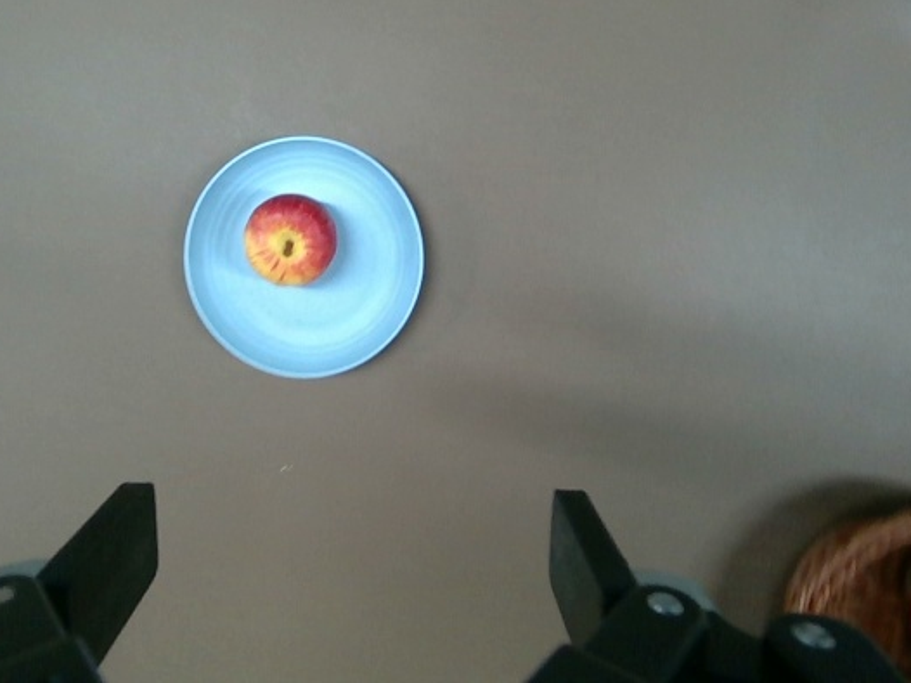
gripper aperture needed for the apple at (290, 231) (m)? 0.070
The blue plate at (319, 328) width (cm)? 20.0
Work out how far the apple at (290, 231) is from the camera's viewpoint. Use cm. 51.5
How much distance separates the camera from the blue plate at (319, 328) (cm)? 57.4
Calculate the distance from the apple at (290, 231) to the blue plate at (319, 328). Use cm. 10.0
